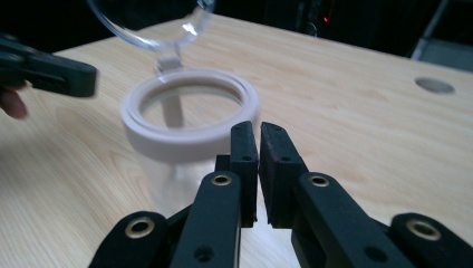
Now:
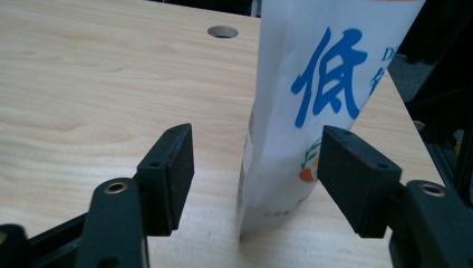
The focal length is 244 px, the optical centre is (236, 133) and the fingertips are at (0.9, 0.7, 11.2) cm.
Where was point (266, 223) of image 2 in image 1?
out of view
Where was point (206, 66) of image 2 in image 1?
[426, 121]
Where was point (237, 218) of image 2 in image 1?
out of view
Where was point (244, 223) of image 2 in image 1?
out of view
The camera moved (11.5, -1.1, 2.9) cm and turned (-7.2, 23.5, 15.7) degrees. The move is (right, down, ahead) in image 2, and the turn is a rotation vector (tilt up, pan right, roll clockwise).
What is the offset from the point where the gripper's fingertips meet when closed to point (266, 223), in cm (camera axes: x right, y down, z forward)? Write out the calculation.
In image 1: out of view, so can't triangulate
Depth by eye ≈ 16.1 cm
Right of the camera = (x − centre x) × depth ÷ focal length = (266 − 236) × 16.1 ÷ 244 = 2.0 cm
Down from the camera = (y − centre y) × depth ÷ focal length = (223 − 133) × 16.1 ÷ 244 = 5.9 cm
Offset = (right, down, depth) − fingertips = (2.0, 5.9, 16.1) − (0.9, 0.7, 11.2) = (1.1, 5.2, 4.9) cm
Between the fingers? no
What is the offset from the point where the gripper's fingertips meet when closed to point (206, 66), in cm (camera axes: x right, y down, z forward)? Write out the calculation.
In image 1: (426, 121)
Lens distortion: small
Corrected for the turn = (426, 121) rotated by (7.2, -23.5, -15.7) degrees = (290, 64)
Shift in x = 290 − 206 = 84 px
Pixels from centre = 290 − 236 = 54 px
Depth = (focal length × move right − pixels from centre × move ahead) ÷ shift = (244 × 11.5 − 54 × 2.9) ÷ 84 = (2806 − 156.6) ÷ 84 = 2649.4 ÷ 84 = 31.5 cm
Right of the camera ≈ -3.8 cm
Down from the camera ≈ -8.8 cm
Offset = (right, down, depth) − fingertips = (-3.8, -8.8, 31.5) − (0.9, 0.7, 11.2) = (-4.7, -9.5, 20.3) cm
Between the fingers? no
